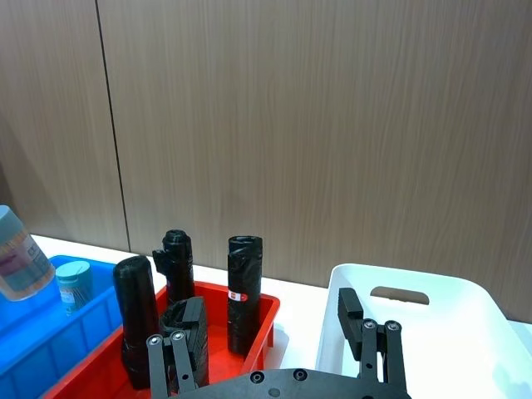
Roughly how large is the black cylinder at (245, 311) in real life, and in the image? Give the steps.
Actual size ≈ 16.3 cm
Edge pixels: (245, 236), (245, 355)
Apparent size = 355 − 236 = 119 px
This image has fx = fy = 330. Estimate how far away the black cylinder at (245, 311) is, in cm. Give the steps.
Depth = focal length × actual size ÷ apparent size = 330 × 16.3 ÷ 119 = 45.2 cm
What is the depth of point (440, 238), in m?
0.52
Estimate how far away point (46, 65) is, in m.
0.66
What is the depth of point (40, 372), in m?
0.38
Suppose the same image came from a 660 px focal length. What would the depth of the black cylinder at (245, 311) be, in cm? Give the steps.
Depth = focal length × actual size ÷ apparent size = 660 × 16.3 ÷ 119 = 90.4 cm
